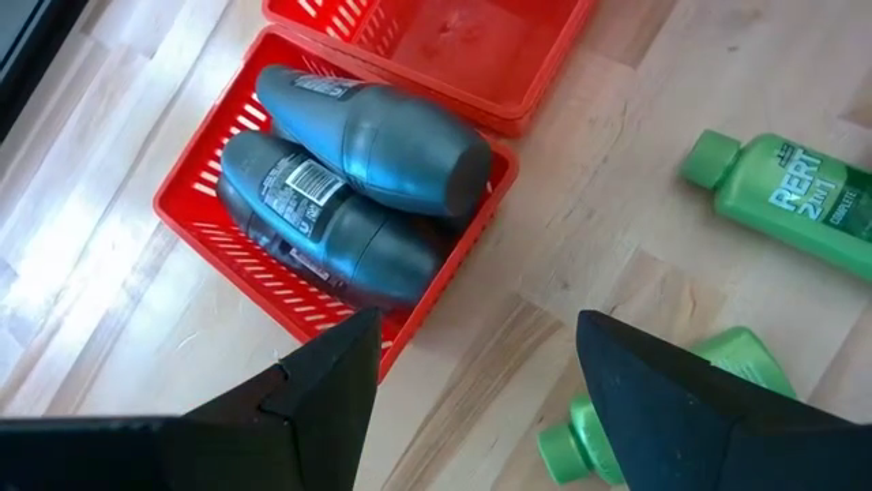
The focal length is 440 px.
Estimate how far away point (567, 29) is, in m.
0.19
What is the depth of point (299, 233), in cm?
19.9
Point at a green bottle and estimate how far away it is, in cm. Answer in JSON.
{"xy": [789, 205], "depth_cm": 18.8}
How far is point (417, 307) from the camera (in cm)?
18.4
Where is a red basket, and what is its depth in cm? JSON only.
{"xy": [205, 224], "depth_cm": 24.7}
